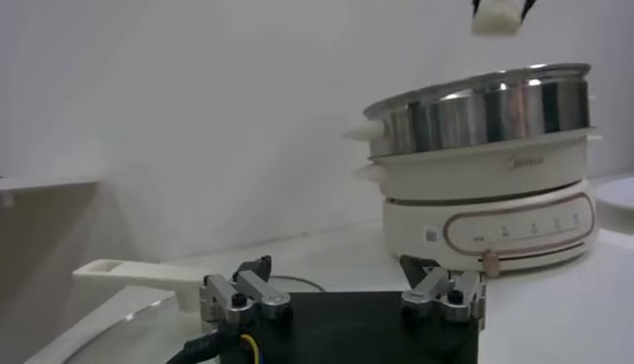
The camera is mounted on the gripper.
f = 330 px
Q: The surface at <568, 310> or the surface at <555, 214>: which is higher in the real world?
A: the surface at <555, 214>
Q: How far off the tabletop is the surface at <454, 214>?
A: 7.9 centimeters
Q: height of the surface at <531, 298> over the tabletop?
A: 0.0 centimeters
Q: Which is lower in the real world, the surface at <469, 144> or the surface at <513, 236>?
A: the surface at <513, 236>
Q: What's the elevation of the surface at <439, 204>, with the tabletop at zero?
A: 8.9 centimeters
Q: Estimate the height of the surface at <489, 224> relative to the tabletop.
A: 6.6 centimeters
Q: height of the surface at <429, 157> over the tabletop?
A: 14.8 centimeters
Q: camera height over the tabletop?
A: 17.3 centimeters
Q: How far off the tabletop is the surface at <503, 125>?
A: 17.0 centimeters
